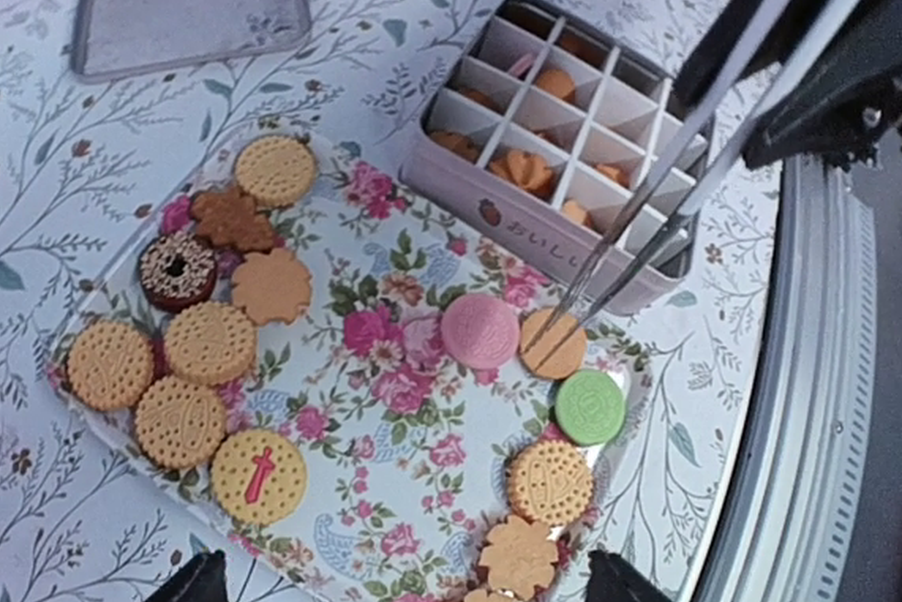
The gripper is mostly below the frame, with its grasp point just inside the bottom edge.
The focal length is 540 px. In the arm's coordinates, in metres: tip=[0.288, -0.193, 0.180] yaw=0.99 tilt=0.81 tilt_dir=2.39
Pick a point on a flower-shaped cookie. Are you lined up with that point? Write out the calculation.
Flower-shaped cookie: pixel (522, 555)
Spot straight below the gripper: (347, 532)
Offset right in the image ≈ 0.088 m
Offset up in the image ≈ -0.014 m
Image right, in the arm's axes = (cos(yaw), sin(yaw)) = (cos(0.99), sin(0.99)) = (0.549, 0.836)
Image up, in the arm's axes = (-sin(yaw), cos(yaw)) = (-0.836, 0.549)
Move = offset right × image right + offset up × image up = 0.088 × (0.549, 0.836) + (-0.014) × (-0.836, 0.549) = (0.060, 0.066) m
Goal = tip + move = (0.288, -0.193) + (0.060, 0.066) = (0.348, -0.127) m
Length of the move = √(0.060² + 0.066²) = 0.089 m
Lined up (within 0.02 m)? 0.089 ≥ 0.02, so no
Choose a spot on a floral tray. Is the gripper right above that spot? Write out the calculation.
Floral tray: pixel (405, 436)
Spot straight below the gripper: (347, 532)
Offset right in the image ≈ 0.030 m
Offset up in the image ≈ 0.049 m
Image right, in the arm's axes = (cos(yaw), sin(yaw)) = (cos(0.99), sin(0.99)) = (0.549, 0.836)
Image up, in the arm's axes = (-sin(yaw), cos(yaw)) = (-0.836, 0.549)
Move = offset right × image right + offset up × image up = 0.030 × (0.549, 0.836) + 0.049 × (-0.836, 0.549) = (-0.024, 0.052) m
Goal = tip + move = (0.288, -0.193) + (-0.024, 0.052) = (0.264, -0.141) m
Length of the move = √((-0.024)² + 0.052²) = 0.057 m
Lined up (within 0.02 m)? 0.057 ≥ 0.02, so no
